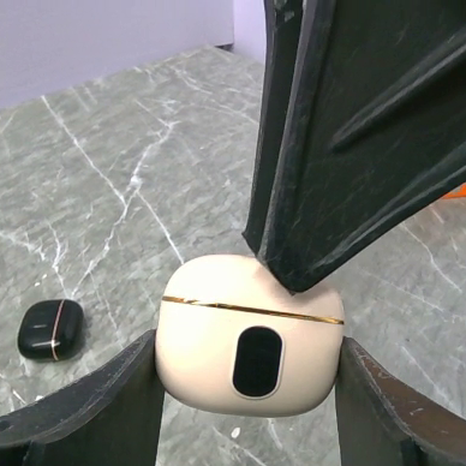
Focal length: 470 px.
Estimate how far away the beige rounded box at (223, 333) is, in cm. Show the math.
Actual size ~ 5.0 cm
Edges: (159, 323), (339, 351)
Apparent size = sqrt((339 - 159)**2 + (351 - 323)**2) = 182 px
Depth = focal length * actual size / apparent size = 470 * 5.0 / 182 = 12.9 cm
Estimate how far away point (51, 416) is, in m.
0.082
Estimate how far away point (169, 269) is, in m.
0.431
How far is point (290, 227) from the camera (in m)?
0.114
